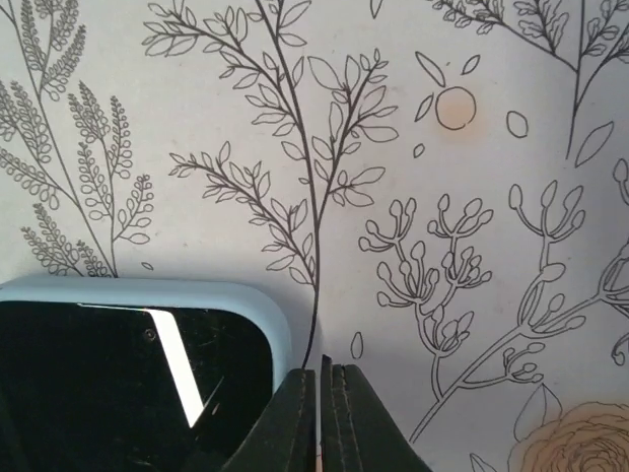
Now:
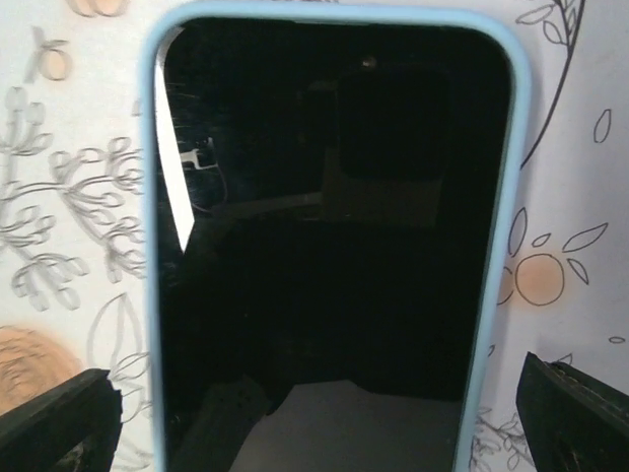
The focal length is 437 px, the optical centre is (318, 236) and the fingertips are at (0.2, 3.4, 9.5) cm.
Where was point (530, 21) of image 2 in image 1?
[277, 268]
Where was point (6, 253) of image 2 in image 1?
out of view
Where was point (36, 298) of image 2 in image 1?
out of view
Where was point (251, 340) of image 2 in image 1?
out of view
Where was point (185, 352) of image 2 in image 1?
out of view
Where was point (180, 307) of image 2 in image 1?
out of view
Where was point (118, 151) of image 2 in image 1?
out of view
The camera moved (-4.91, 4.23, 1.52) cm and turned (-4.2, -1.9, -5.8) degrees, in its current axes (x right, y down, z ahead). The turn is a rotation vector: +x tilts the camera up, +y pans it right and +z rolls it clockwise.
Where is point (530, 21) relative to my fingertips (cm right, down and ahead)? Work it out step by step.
Same point in image 1: (277, 268)
Lens distortion: small
Corrected for the turn = (277, 268) rotated by (4.2, 1.9, 5.8) degrees = (290, 232)
Shift in x = 290 - 530 = -240 px
Pixels from centre = 290 - 318 = -28 px
Depth = (focal length * move right - pixels from centre * move ahead) / shift = (437 * (-4.91) - (-28) * 1.52) / (-240) = (-2145.67 - (-42.56)) / (-240) = -2103.11 / (-240) = 8.8 cm
Right of the camera = (x - centre x) * depth / focal length = (530 - 318) * 8.8 / 437 = 4.3 cm
Down from the camera = (y - centre y) * depth / focal length = (21 - 236) * 8.8 / 437 = -4.3 cm
Offset = (right, down, depth) - fingertips = (4.3, -4.3, 8.8) - (0.2, 3.4, 9.5) = (4.1, -7.7, -0.7) cm
Between the fingers? no
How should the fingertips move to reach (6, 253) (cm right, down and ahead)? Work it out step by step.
Same point in image 1: out of view, so can't triangulate
Depth ≈ 11.2 cm
Right of the camera = (x - centre x) * depth / focal length = (6 - 318) * 11.2 / 437 = -8.0 cm
Down from the camera = (y - centre y) * depth / focal length = (253 - 236) * 11.2 / 437 = 0.4 cm
Offset = (right, down, depth) - fingertips = (-8.0, 0.4, 11.2) - (0.2, 3.4, 9.5) = (-8.2, -3.0, 1.7) cm
Between the fingers? no
